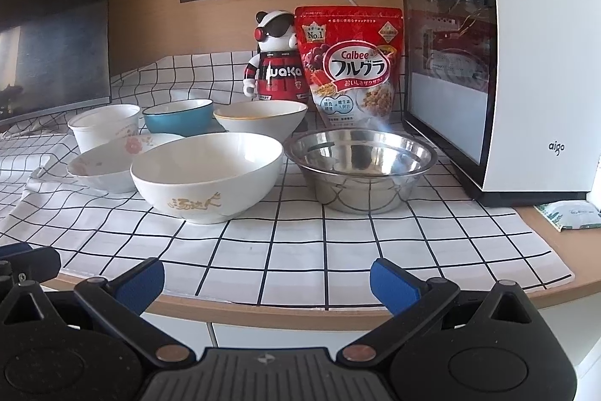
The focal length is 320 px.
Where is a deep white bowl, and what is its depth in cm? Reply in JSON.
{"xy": [208, 162], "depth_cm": 39.2}
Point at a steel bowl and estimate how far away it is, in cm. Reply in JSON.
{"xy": [366, 155], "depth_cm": 37.6}
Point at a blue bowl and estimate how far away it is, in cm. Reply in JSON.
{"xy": [187, 118], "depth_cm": 53.4}
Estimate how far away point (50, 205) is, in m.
0.369
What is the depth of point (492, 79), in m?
0.249
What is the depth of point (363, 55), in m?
0.547
